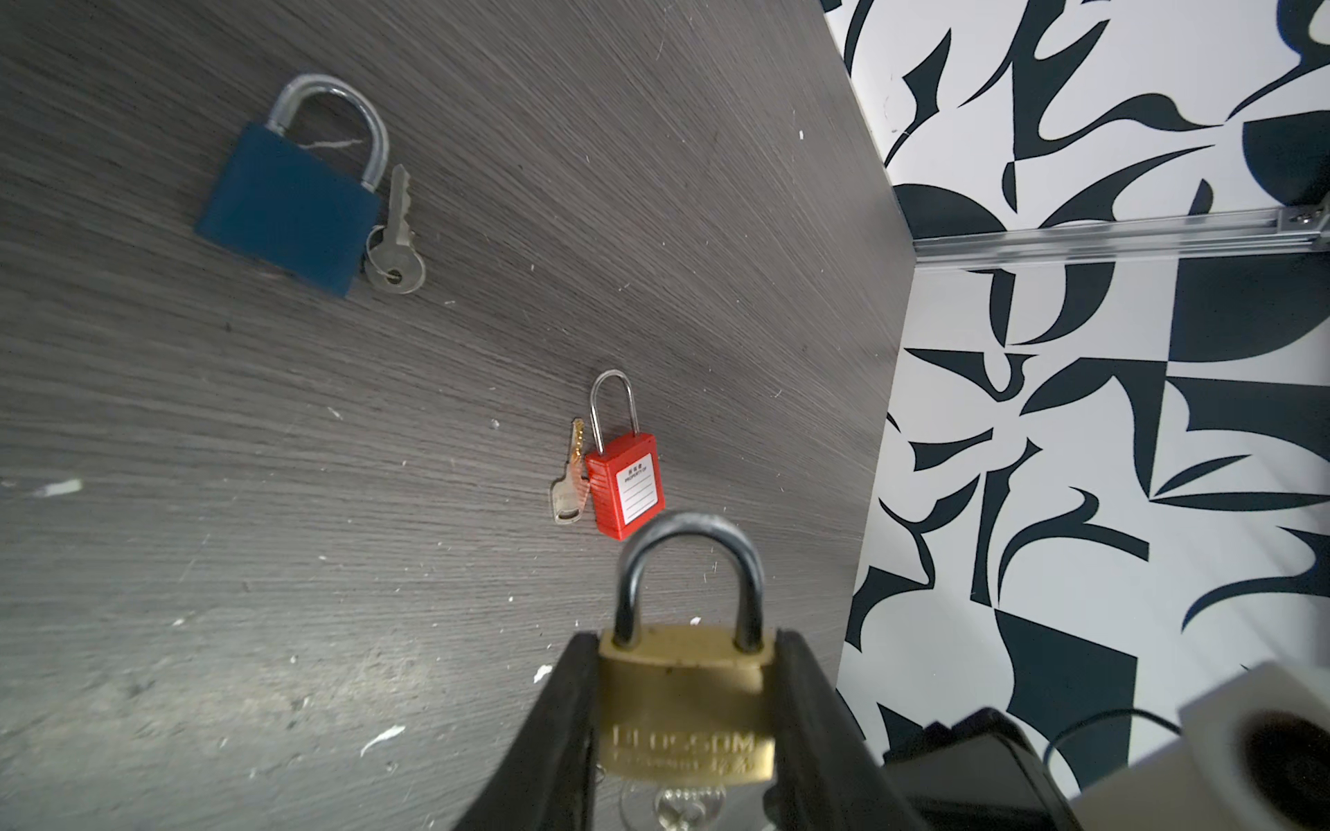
Someone named the side of the red padlock located at (x=621, y=465) that the blue padlock located at (x=293, y=215) is on and got it wrong. Which side did they name, right or left?
Options: right | left

right

If someone denied that the steel shackle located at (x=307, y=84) is nearer the camera than the red padlock located at (x=621, y=465), would they be wrong or right?
Options: right | wrong

wrong

Moving the red padlock located at (x=621, y=465) and the steel shackle only sideways so that one eclipses the other as seen from the camera, which gets eclipsed, the red padlock located at (x=621, y=465) or the steel shackle?
Options: the red padlock | the steel shackle

the red padlock

If a tape measure were stretched from the red padlock located at (x=621, y=465) to the silver key located at (x=395, y=264), which way would it unroll in the image, left or right?
Options: right | left

left

If the lens is focused on the brass padlock located at (x=686, y=711), should I tell the photographer to turn the focus nearer or farther to sharpen the silver key located at (x=395, y=264)?
Options: nearer | farther

farther

Approaching the steel shackle to sweep it over to the brass padlock located at (x=686, y=711): come at it from the right or left, in camera terms?
Options: left | right

left

